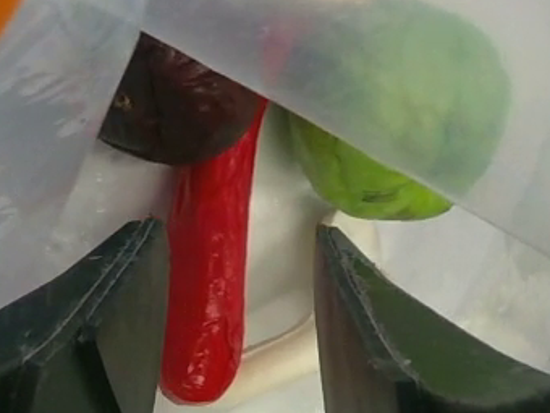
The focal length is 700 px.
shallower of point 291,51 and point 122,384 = point 122,384
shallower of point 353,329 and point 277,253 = point 353,329
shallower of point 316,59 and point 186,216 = point 186,216
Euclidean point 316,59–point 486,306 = 18.5 centimetres
